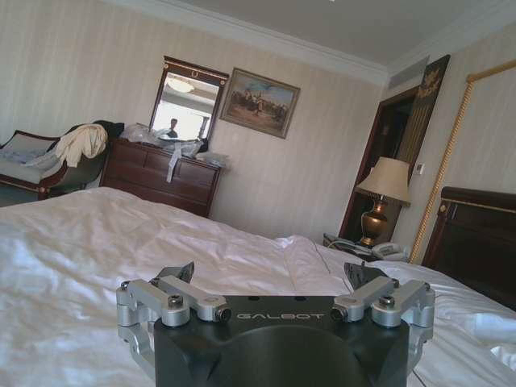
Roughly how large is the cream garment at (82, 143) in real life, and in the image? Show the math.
Real span: about 47.5 cm
Opposite edges: (59, 157), (105, 131)
Span in the image = sqrt((105 - 59)^2 + (157 - 131)^2) = 53 px
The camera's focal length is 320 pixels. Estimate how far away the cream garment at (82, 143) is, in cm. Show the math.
Depth = focal length * real span / span in the image = 320 * 47.5 / 53 = 286.8 cm
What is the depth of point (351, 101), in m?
3.76
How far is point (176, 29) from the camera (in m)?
3.59
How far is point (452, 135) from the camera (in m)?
2.24
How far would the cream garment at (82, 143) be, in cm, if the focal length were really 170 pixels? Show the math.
Depth = focal length * real span / span in the image = 170 * 47.5 / 53 = 152.4 cm
